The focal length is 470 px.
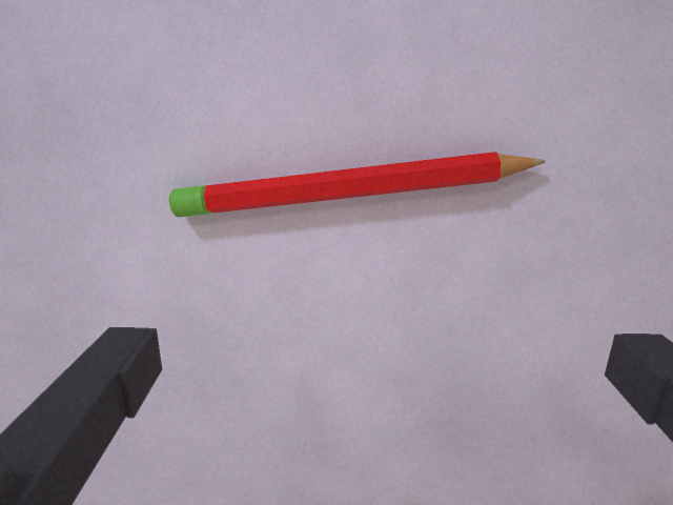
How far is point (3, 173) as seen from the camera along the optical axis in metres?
0.175

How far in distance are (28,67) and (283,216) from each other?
99mm

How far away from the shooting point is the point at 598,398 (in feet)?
0.654

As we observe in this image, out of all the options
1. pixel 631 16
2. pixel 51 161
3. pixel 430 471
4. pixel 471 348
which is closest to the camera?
pixel 631 16

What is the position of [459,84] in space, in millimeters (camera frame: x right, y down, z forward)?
(41, -56, 157)

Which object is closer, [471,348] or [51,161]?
[51,161]

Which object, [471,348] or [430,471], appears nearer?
[471,348]

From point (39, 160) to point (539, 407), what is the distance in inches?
8.70

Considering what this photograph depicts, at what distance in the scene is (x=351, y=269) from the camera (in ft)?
0.600

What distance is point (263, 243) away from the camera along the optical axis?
0.181 m

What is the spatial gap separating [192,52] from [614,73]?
138mm

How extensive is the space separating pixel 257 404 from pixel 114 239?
9.2cm

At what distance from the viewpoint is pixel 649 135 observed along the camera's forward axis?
0.160m

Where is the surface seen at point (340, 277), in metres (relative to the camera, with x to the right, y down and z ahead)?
(0.001, 0.010, 0.184)

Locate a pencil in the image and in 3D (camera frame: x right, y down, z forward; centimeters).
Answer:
(347,183), at (0.4, -2.3, 16.1)

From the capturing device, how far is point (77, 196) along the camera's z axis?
0.581ft

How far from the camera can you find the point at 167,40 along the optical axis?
15.6 centimetres

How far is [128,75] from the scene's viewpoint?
0.161 metres
